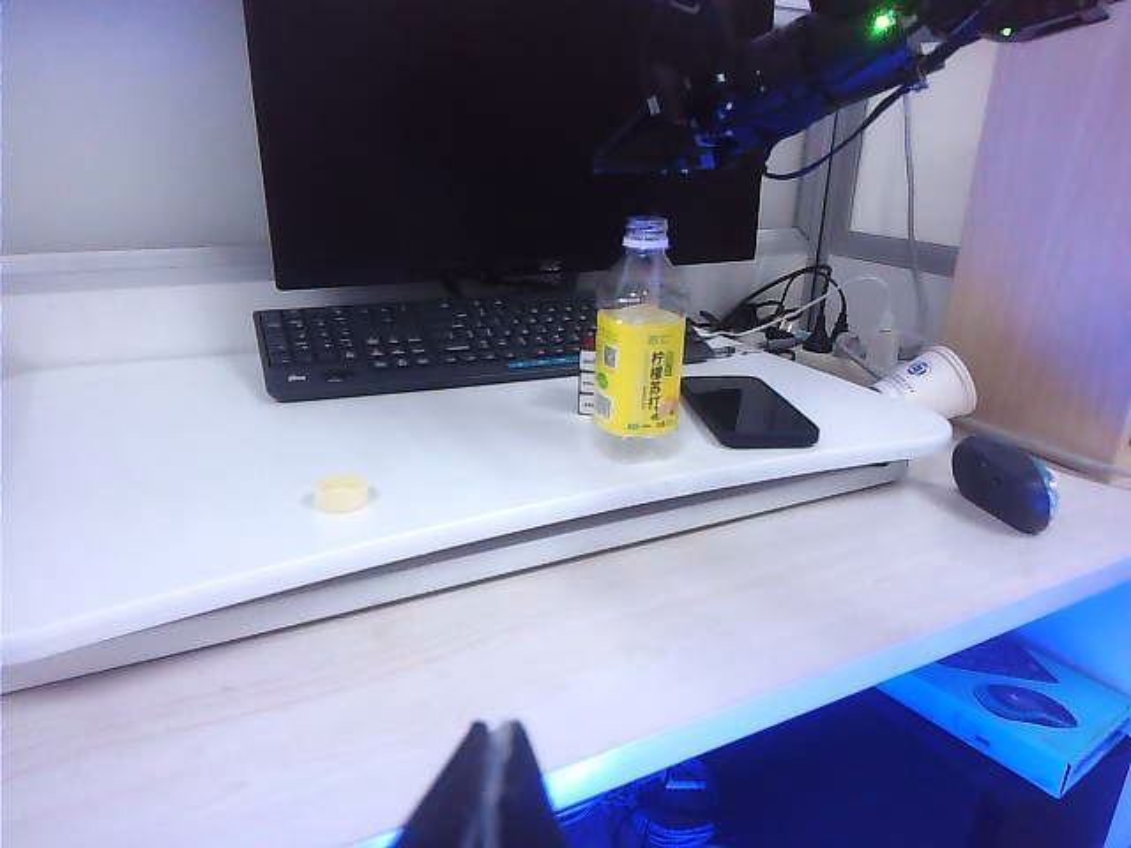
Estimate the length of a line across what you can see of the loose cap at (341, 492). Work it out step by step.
True size ≈ 3.2 cm
Endpoints: (315, 492), (368, 492)
Size in pixels = 368 − 315 = 53 px
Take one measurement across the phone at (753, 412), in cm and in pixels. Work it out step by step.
True size ≈ 9.1 cm
Endpoints: (693, 412), (801, 412)
Size in pixels = 801 − 693 = 108 px
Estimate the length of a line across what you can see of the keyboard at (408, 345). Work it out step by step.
True size ≈ 31.4 cm
Endpoints: (261, 357), (586, 332)
Size in pixels = √((586 − 261)² + (357 − 332)²) = 326 px
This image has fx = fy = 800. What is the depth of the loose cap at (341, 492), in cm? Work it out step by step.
Distance = focal length × true size ÷ size in pixels = 800 × 3.2 ÷ 53 = 48.3 cm
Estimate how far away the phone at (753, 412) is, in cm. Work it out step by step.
Distance = focal length × true size ÷ size in pixels = 800 × 9.1 ÷ 108 = 67.4 cm
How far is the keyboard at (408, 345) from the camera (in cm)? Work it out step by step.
Distance = focal length × true size ÷ size in pixels = 800 × 31.4 ÷ 326 = 77.1 cm
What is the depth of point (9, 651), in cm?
37.9
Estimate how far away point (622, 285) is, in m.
0.565
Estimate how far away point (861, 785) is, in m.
0.953
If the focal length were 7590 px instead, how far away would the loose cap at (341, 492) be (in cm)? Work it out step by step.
Distance = focal length × true size ÷ size in pixels = 7590 × 3.2 ÷ 53 = 458.3 cm
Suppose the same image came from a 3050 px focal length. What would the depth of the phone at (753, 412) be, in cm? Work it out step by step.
Distance = focal length × true size ÷ size in pixels = 3050 × 9.1 ÷ 108 = 257.0 cm
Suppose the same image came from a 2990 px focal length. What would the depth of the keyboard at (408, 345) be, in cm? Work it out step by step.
Distance = focal length × true size ÷ size in pixels = 2990 × 31.4 ÷ 326 = 288.0 cm
